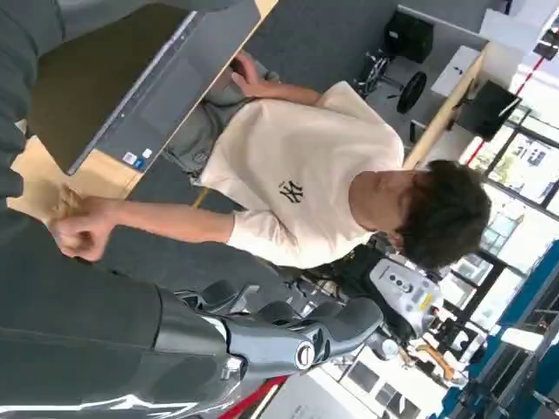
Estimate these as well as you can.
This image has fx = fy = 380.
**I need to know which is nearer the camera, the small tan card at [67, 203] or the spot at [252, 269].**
small tan card at [67, 203]

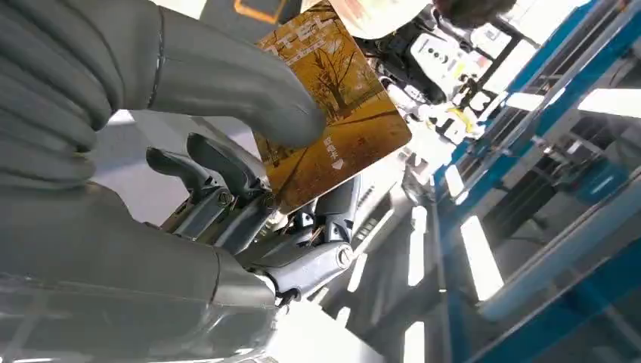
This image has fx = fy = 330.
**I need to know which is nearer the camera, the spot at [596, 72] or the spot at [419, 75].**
spot at [419, 75]

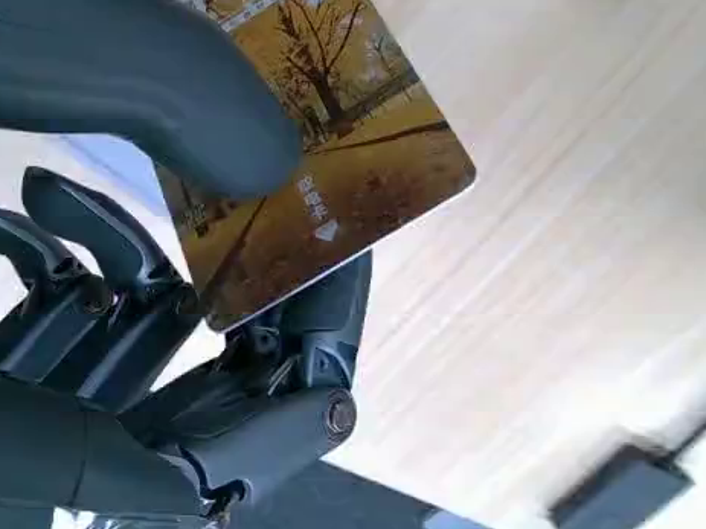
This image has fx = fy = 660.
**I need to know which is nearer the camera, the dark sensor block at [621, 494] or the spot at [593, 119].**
spot at [593, 119]

